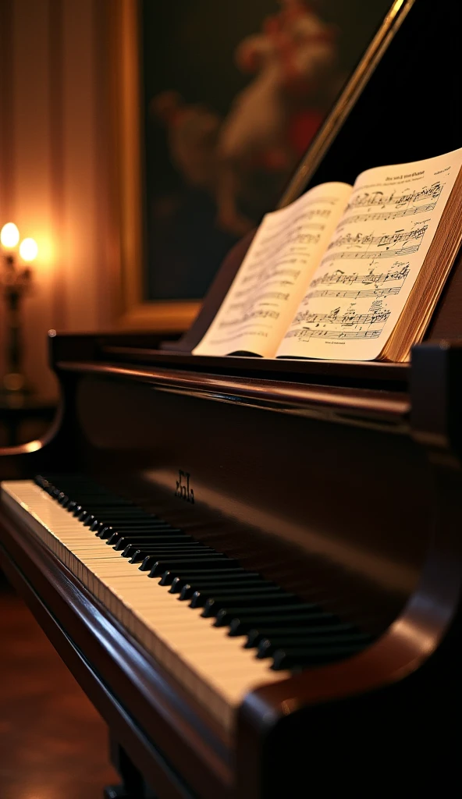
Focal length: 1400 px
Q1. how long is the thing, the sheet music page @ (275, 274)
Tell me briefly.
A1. 0.8 feet.

